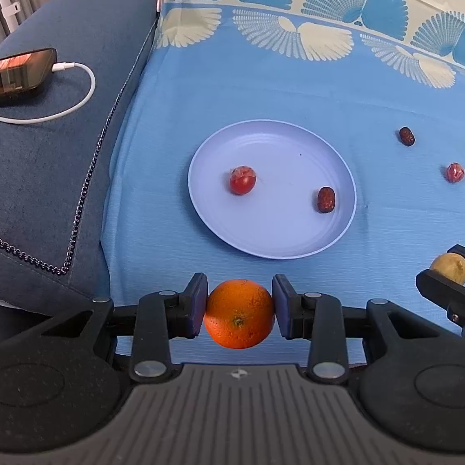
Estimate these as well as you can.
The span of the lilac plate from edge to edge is 8 inches.
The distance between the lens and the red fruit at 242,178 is 14 inches.
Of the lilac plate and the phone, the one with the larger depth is the lilac plate.
